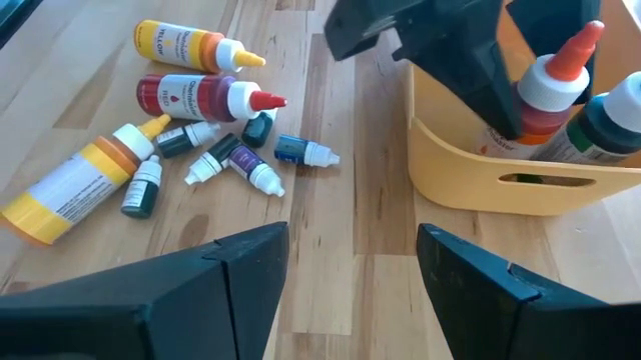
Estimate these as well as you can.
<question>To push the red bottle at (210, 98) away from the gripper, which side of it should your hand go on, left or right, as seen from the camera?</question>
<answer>Right</answer>
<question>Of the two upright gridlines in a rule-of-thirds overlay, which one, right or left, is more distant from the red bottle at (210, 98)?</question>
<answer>Right</answer>
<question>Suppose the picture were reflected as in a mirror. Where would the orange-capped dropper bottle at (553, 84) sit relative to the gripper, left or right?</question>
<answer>Left</answer>
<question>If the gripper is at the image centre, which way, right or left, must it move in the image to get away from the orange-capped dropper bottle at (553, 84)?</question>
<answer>Left</answer>
